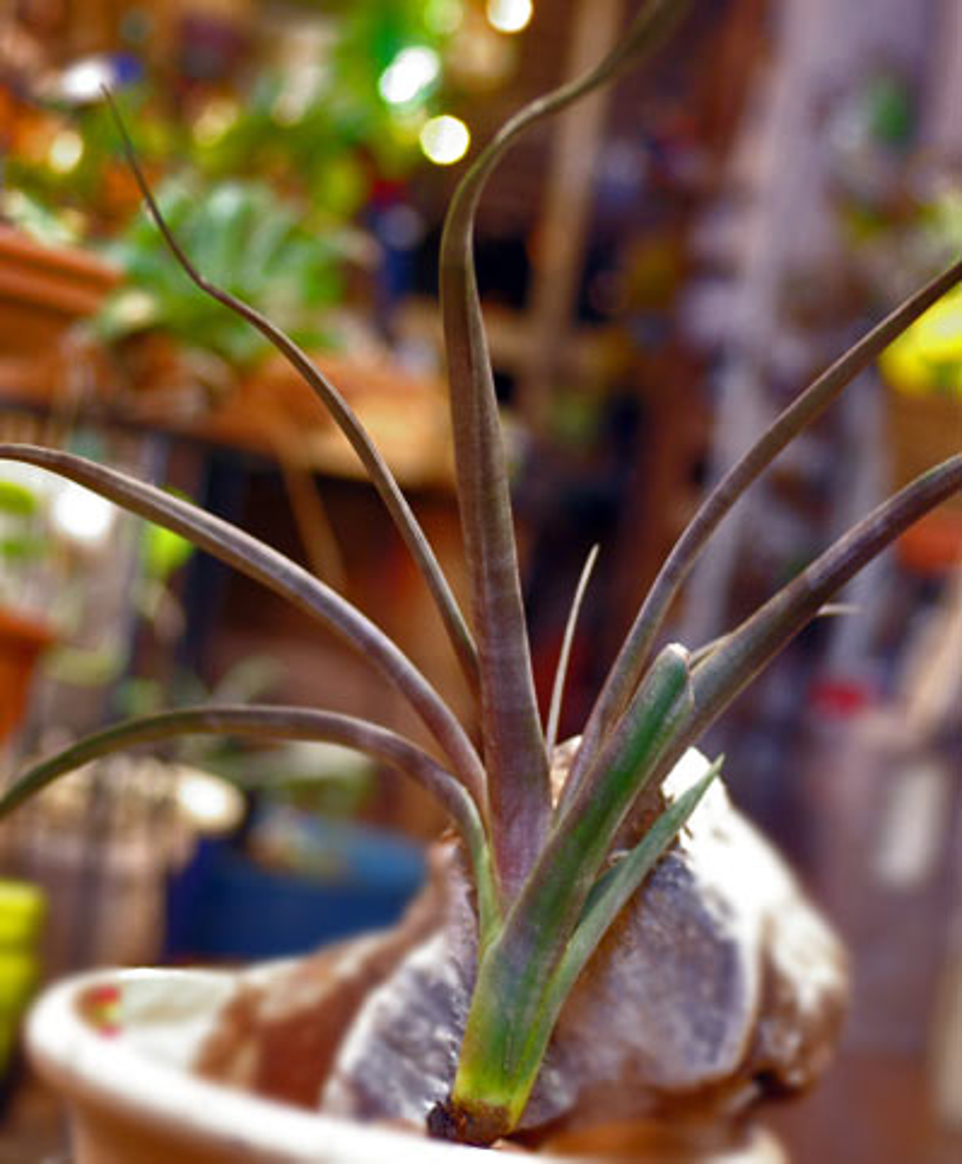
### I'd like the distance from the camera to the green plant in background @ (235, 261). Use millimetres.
1837

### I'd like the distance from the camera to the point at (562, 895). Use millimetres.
709

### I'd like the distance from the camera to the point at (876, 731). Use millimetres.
2151

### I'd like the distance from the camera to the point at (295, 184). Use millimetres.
2369

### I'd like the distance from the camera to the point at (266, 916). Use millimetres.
2399

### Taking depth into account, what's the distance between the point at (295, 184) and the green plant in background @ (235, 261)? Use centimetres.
55.1

